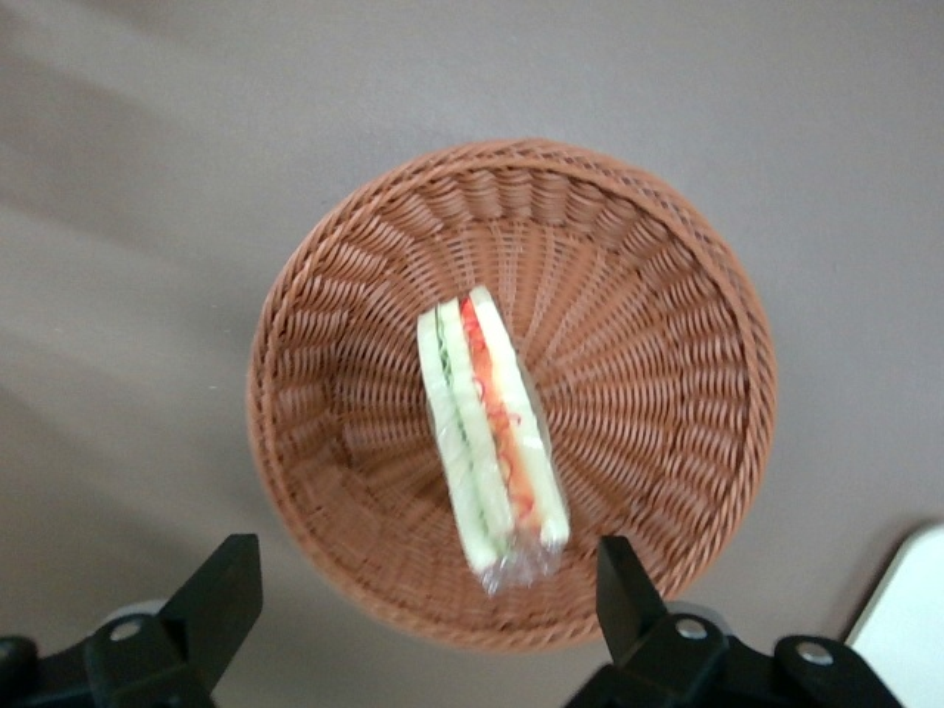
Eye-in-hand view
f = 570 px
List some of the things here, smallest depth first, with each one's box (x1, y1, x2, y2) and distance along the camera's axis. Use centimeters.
- wrapped sandwich: [417, 286, 569, 594], 26.0 cm
- brown wicker basket: [248, 140, 776, 650], 34.8 cm
- white plastic object: [847, 525, 944, 708], 39.8 cm

